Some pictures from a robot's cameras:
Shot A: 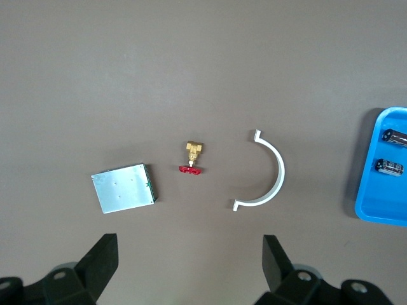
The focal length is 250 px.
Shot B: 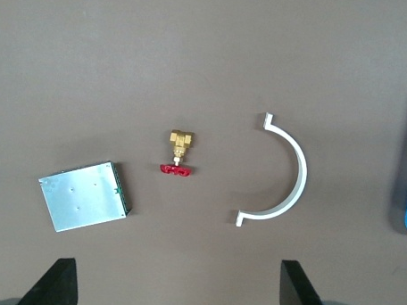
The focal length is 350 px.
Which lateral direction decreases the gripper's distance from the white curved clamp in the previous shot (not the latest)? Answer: right
